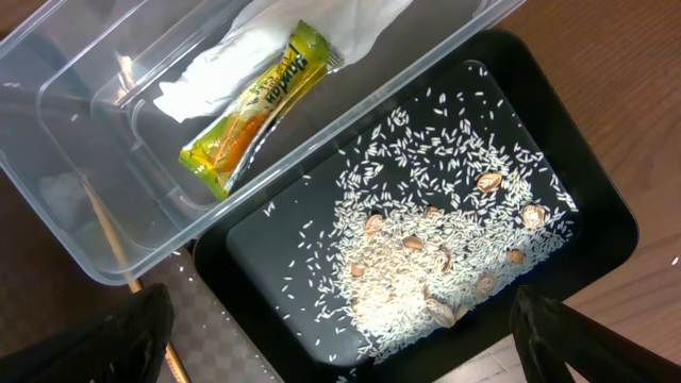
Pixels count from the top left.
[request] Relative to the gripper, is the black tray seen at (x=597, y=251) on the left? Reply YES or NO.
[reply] NO
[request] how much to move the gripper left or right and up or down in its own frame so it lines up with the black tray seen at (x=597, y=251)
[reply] 19.7cm to the right / 7.9cm down
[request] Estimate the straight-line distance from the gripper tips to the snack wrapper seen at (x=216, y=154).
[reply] 18.9cm
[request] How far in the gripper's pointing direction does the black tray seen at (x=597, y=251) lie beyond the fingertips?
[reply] 14.7cm
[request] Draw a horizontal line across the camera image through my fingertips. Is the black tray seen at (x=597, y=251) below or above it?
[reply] above
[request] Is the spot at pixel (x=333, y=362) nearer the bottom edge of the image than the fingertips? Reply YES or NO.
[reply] YES
